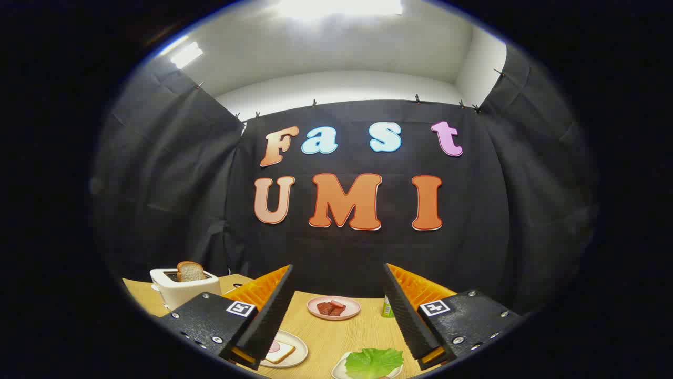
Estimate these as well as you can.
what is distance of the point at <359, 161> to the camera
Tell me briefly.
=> Approximately 90.9 centimeters.
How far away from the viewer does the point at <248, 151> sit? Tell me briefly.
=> Maybe 115.8 centimeters.
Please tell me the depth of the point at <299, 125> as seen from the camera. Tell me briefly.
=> 110.7 centimeters.
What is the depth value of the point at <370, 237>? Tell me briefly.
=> Approximately 78.1 centimeters.
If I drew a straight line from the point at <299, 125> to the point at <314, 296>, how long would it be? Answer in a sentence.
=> They're about 119.6 centimeters apart.
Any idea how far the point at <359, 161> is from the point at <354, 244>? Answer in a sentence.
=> They're about 49.4 centimeters apart.
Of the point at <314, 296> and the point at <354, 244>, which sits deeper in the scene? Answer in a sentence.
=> My answer is the point at <354, 244>.
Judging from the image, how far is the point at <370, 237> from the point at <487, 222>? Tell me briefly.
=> About 64.8 centimeters, straight-line.
